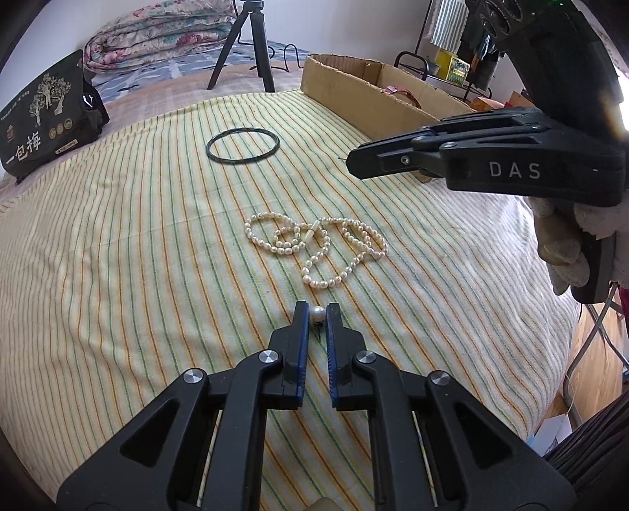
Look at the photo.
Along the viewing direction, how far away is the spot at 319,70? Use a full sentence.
The depth of the spot at 319,70 is 24.7 cm.
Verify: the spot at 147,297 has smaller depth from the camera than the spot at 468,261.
Yes
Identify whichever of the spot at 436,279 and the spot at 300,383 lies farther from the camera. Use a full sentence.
Comparing how far the spot at 436,279 and the spot at 300,383 are from the camera, the farther is the spot at 436,279.
